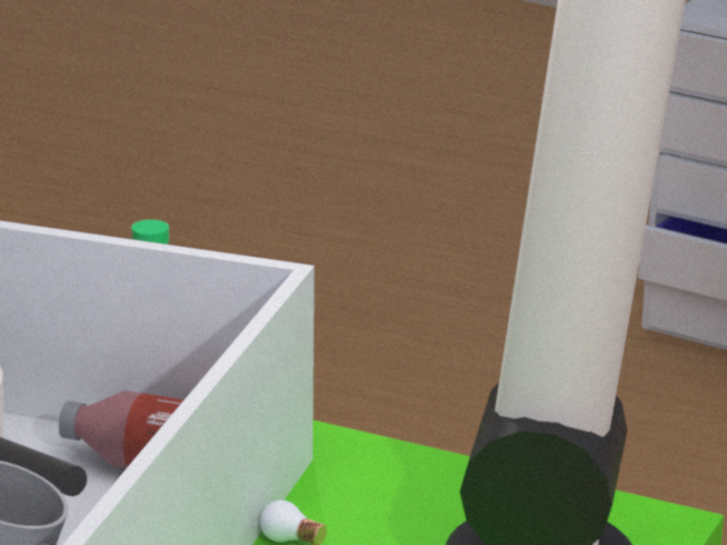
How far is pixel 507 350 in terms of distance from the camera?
1790mm

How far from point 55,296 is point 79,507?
0.183m

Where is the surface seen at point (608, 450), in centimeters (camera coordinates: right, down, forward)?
(17.1, 12.5, 179.4)

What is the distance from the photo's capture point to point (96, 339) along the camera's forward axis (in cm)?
205.8

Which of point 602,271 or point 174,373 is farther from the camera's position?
point 174,373

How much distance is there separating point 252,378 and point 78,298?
23.4 cm

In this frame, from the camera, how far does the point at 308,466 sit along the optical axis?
2.044 meters

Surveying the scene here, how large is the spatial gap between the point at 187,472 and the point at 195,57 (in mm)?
3209

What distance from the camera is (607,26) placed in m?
1.653

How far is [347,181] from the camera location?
435.6 centimetres

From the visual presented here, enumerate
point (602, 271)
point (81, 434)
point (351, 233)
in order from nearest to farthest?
point (602, 271) < point (81, 434) < point (351, 233)

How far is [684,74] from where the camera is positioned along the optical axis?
3642 millimetres

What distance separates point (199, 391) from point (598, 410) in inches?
10.94

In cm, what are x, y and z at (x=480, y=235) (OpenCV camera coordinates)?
(18.9, -6.0, 415.1)

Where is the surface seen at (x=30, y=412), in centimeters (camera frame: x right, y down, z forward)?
(-27.4, 11.5, 210.5)

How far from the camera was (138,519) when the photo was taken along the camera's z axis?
168.1 centimetres

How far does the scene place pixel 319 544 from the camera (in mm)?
1915

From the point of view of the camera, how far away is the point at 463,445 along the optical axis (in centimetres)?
349.0

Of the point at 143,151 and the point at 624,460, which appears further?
the point at 143,151

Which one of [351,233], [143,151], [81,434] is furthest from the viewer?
[143,151]

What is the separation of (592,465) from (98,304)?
47.6 cm

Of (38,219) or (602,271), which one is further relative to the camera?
(38,219)

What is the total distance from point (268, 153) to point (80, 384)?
2409 mm
